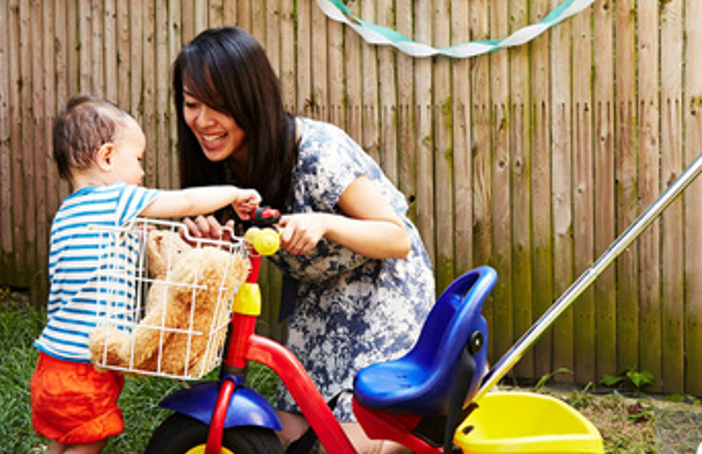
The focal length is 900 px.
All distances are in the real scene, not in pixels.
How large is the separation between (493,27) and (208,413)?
218cm

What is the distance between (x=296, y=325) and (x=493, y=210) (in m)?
1.24

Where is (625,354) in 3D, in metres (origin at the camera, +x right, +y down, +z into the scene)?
(1.09, 0.50, 3.65)

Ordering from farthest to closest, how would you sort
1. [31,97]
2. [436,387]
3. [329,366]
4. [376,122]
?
[31,97]
[376,122]
[329,366]
[436,387]

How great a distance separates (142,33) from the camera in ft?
14.8

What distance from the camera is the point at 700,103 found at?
3414 millimetres

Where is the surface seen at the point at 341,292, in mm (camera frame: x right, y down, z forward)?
(-29, 200, 2798)

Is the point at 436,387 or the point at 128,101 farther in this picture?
the point at 128,101

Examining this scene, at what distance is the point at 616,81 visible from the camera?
3.55m

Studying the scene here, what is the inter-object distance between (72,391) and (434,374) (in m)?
0.89

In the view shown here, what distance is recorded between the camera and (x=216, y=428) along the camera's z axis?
2.15 metres

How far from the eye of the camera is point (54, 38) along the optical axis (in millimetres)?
4827

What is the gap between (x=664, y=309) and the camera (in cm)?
356

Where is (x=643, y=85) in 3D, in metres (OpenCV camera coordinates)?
(1.13, -0.55, 3.50)

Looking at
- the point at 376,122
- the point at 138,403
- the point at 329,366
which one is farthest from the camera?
the point at 376,122

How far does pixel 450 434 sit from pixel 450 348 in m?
0.20

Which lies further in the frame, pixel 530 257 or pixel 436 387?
pixel 530 257

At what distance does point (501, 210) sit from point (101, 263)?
203 centimetres

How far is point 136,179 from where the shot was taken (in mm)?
2420

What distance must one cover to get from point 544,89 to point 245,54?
163 centimetres

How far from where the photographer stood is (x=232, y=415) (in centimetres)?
221

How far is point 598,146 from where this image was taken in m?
3.60

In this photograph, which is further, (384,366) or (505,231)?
(505,231)
